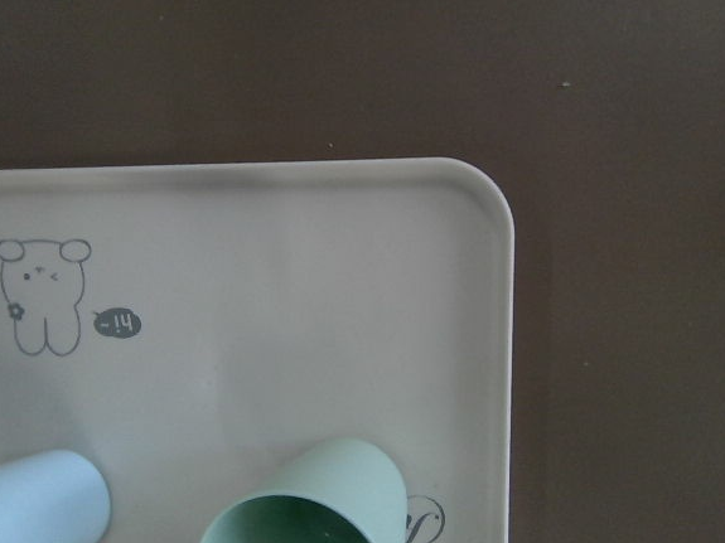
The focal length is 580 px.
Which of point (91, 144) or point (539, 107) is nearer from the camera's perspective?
point (539, 107)

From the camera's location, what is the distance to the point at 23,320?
32.6 cm

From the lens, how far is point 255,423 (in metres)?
0.296

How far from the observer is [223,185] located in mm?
291

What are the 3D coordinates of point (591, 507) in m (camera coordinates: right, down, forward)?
(0.104, 0.107, 0.261)

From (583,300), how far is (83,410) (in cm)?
26.5

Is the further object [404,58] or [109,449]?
[109,449]

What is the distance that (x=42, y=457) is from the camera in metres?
0.306

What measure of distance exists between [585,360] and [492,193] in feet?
0.280

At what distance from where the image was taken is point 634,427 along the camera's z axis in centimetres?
25.4

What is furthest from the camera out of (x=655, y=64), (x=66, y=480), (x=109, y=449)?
(x=109, y=449)

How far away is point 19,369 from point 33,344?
18 mm

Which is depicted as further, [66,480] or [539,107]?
[66,480]

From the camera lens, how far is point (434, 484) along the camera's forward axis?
0.906 ft

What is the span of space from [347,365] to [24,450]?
0.197m

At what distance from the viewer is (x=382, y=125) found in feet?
0.890

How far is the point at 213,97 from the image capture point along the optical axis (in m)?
0.290

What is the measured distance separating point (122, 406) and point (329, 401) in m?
0.116

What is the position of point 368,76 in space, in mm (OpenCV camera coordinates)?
(3, -91, 271)

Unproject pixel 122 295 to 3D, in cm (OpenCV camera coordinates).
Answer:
(-12.6, 1.3, 31.0)

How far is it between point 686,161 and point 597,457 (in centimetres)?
13.5

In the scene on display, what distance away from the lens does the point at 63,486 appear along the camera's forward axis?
0.960ft

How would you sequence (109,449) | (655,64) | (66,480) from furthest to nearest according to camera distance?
1. (109,449)
2. (66,480)
3. (655,64)
